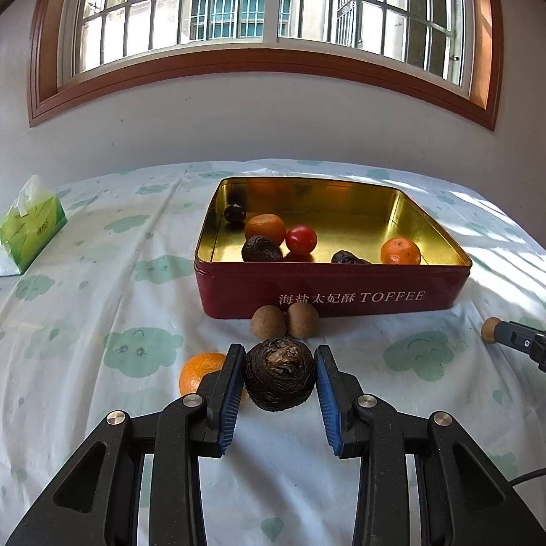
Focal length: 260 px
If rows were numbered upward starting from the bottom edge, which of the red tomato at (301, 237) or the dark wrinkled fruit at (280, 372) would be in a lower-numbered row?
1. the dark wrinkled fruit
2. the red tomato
1. the dark wrinkled fruit
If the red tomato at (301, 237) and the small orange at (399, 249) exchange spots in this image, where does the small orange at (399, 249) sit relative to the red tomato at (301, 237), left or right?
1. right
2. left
2. left
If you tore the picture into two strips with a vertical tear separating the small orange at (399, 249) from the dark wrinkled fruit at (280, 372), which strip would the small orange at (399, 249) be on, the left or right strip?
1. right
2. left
1. right
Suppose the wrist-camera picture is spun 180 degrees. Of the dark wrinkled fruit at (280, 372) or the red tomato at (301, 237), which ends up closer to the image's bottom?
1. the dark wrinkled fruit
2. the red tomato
2. the red tomato
